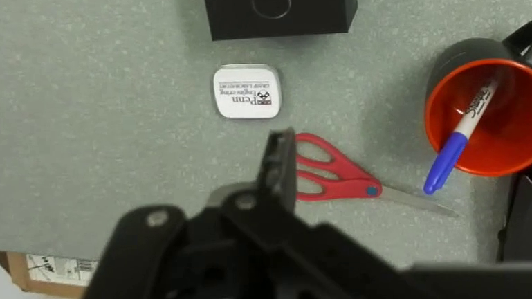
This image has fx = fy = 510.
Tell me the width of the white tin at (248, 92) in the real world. 63 mm.
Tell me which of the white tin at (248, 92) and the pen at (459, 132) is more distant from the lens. The white tin.
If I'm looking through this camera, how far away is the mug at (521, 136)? 383 mm.
